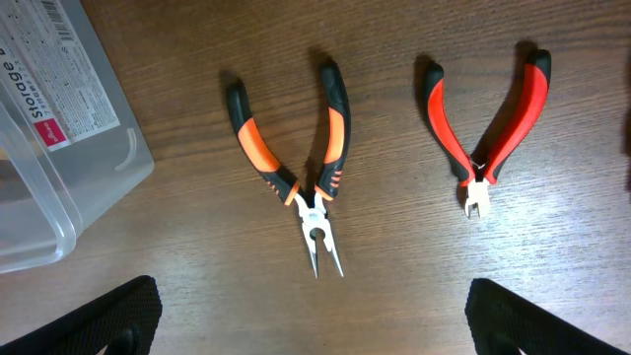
Looking at a see-through print of this image from behind, is the white label @ 40,42 to the left or right of the pliers @ 279,177?

right

Which side should I shove the white label @ 40,42 from, left or right, so it slides out of the frame across the closer side edge?

right

Which of the white label @ 40,42 or the pliers @ 279,177 would a wiper moving upward from the image's bottom border reach sooner?

the pliers

